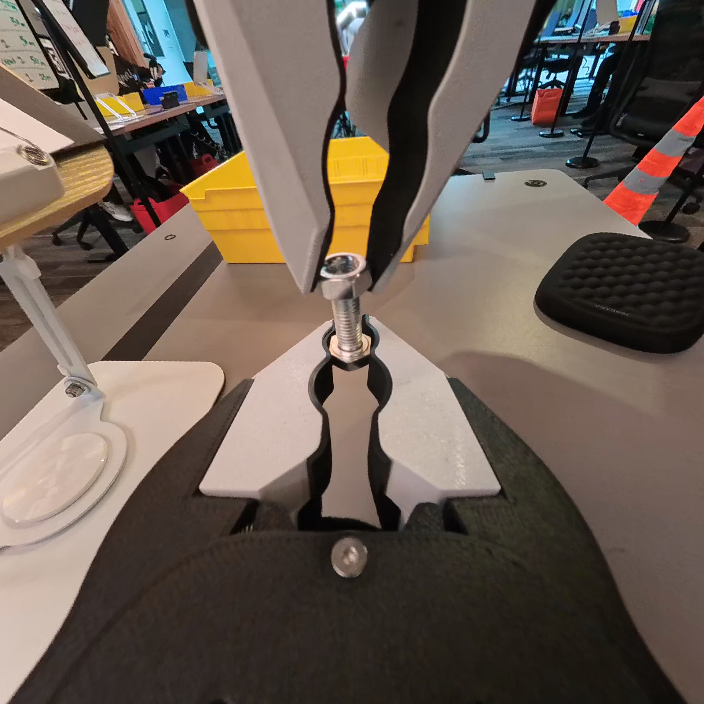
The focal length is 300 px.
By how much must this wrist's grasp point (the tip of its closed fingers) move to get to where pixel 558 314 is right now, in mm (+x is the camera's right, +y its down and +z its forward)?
(193, -19, 125)

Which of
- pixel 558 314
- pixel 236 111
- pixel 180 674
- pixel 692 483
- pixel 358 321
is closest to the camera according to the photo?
pixel 180 674

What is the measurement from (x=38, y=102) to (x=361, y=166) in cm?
38.9

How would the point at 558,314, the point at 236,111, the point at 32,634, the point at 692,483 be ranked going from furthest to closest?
the point at 558,314 → the point at 692,483 → the point at 32,634 → the point at 236,111

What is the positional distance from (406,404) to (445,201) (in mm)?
525

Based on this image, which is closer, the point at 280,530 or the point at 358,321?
the point at 280,530

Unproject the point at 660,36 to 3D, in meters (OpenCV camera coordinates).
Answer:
(1.674, -1.714, 1.603)

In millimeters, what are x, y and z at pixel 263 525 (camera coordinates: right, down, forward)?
(-17, 33, 56)

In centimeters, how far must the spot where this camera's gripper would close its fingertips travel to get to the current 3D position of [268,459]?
9.4

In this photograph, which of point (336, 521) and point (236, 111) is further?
point (336, 521)

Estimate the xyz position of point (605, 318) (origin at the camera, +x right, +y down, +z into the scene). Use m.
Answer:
(0.219, -0.029, 0.255)

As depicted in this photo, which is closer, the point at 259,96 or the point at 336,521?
the point at 259,96

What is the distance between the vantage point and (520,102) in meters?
4.653

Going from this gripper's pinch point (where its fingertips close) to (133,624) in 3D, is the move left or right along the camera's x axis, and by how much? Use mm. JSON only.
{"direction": "left", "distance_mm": 31}

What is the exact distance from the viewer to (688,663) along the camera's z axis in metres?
0.128

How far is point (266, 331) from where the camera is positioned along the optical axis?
314 mm

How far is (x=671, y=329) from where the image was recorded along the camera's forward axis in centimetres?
23.6

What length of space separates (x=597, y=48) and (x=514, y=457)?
4.972 m

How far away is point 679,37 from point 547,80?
13.304ft

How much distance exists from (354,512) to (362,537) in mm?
148

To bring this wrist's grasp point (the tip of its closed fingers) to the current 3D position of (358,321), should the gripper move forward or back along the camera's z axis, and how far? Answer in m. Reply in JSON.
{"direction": "back", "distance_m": 0.046}

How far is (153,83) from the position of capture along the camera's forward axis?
2595 mm

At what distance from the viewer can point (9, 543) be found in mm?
182

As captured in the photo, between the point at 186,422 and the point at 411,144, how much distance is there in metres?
0.245

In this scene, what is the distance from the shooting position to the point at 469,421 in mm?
80

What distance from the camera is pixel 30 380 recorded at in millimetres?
296

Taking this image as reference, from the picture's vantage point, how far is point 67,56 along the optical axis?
2.984 feet
